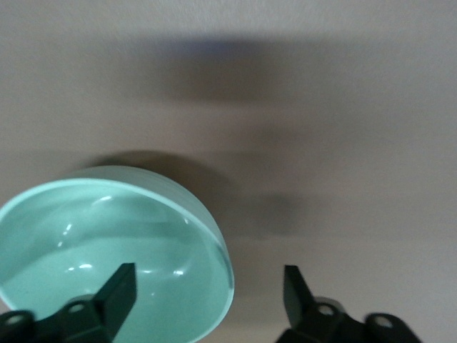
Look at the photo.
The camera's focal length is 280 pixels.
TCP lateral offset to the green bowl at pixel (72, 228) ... 94 mm left.
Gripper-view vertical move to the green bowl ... Up.
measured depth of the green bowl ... 182 mm.
